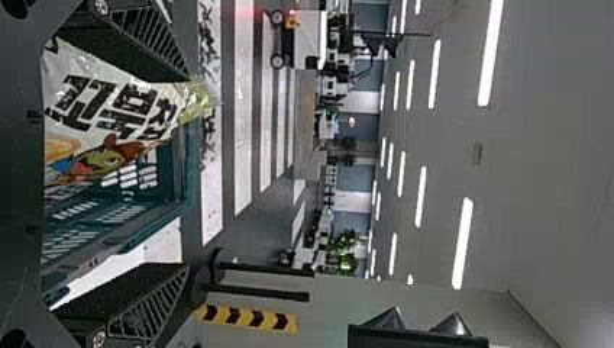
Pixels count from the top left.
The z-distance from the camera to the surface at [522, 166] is 284.9 centimetres.
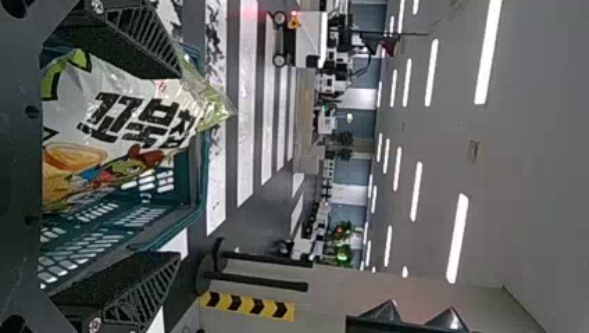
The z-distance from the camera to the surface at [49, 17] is 12.6 centimetres.
